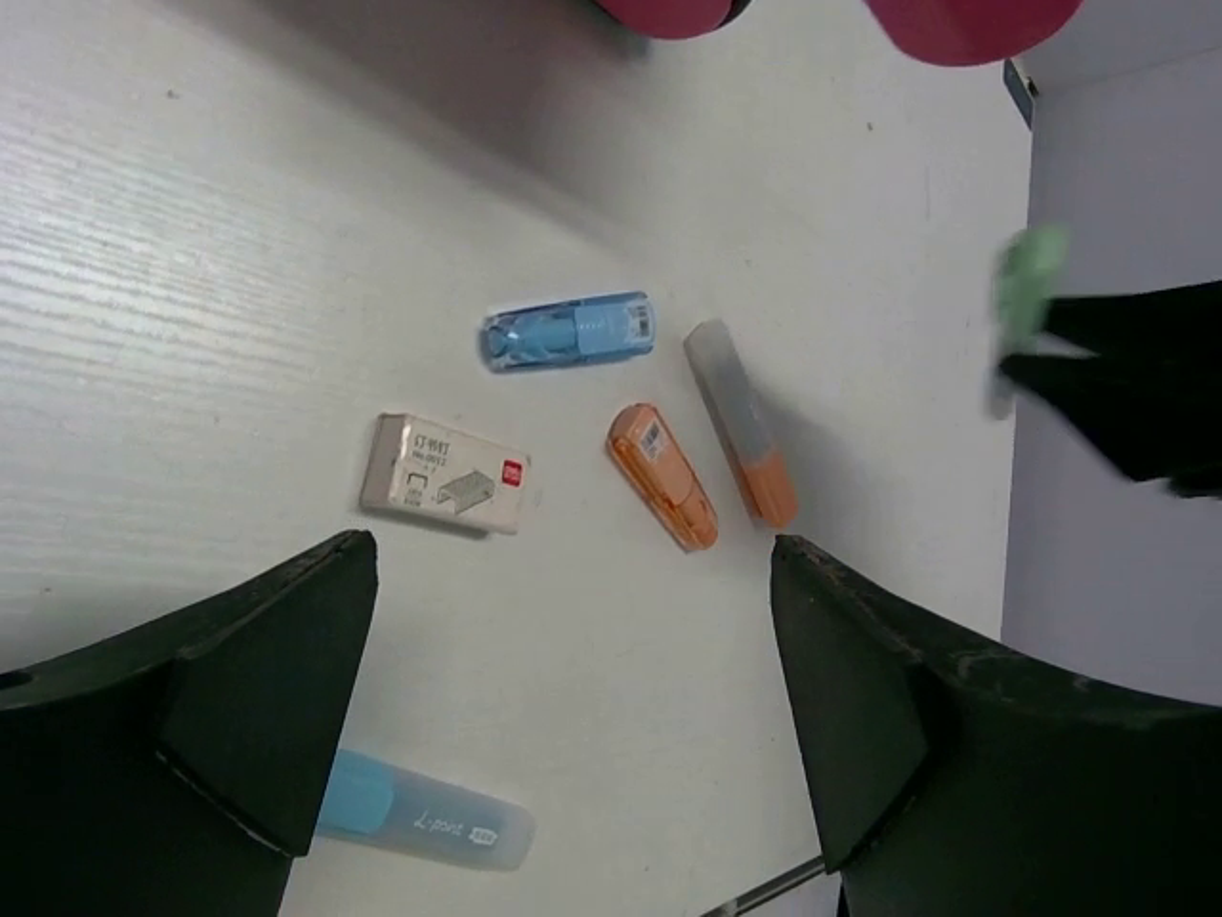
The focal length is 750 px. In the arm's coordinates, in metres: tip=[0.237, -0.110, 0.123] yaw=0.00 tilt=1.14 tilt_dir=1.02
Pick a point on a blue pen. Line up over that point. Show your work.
Blue pen: pixel (568, 333)
Going straight down, the gripper lands at: (297, 521)
Error right in the image: about 0.099 m
Error up in the image: about 0.067 m
Image right, in the arm's axes = (cos(yaw), sin(yaw)) = (cos(0.00), sin(0.00)) = (1.000, 0.000)
Image up, in the arm's axes = (-sin(yaw), cos(yaw)) = (0.000, 1.000)
Move = error right * image right + error up * image up = 0.099 * (1.000, 0.000) + 0.067 * (0.000, 1.000) = (0.099, 0.067) m
New position = tip + move = (0.237, -0.110) + (0.099, 0.067) = (0.336, -0.043) m
Distance to move = sqrt(0.099^2 + 0.067^2) = 0.120 m
Lined up before moving (within 0.02 m)? 0.120 >= 0.02, so no
